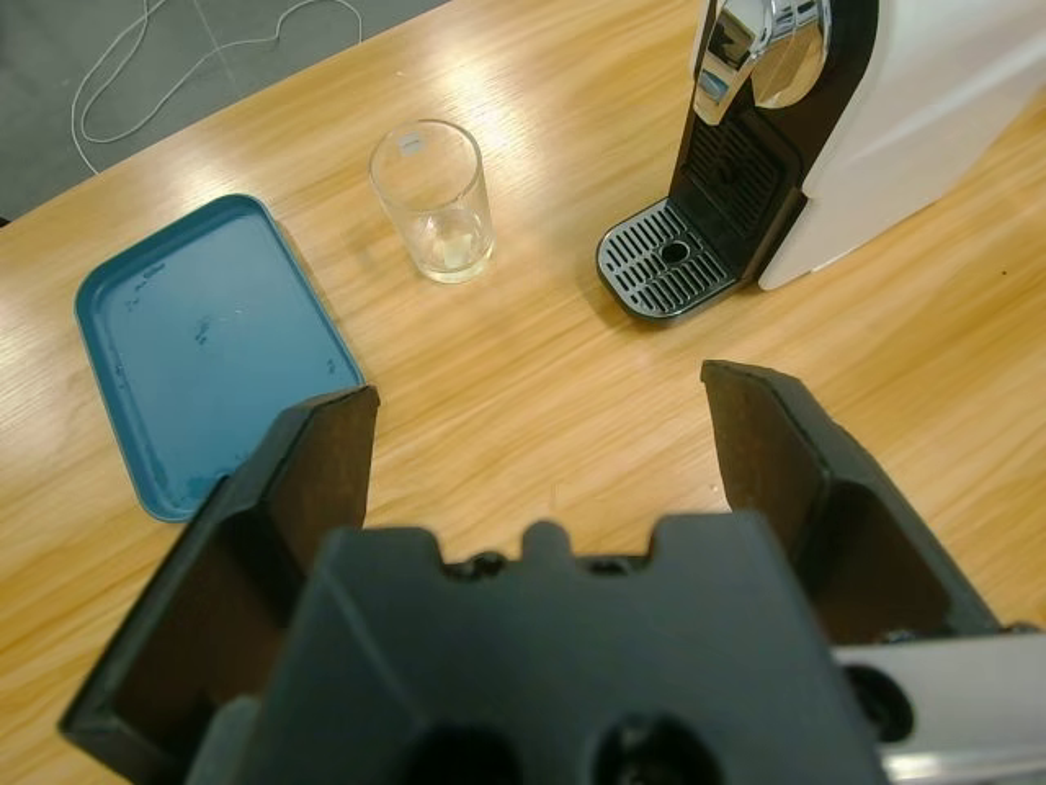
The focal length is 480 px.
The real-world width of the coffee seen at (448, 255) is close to 6.5 centimeters.
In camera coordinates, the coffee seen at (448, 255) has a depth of 34.9 centimeters.
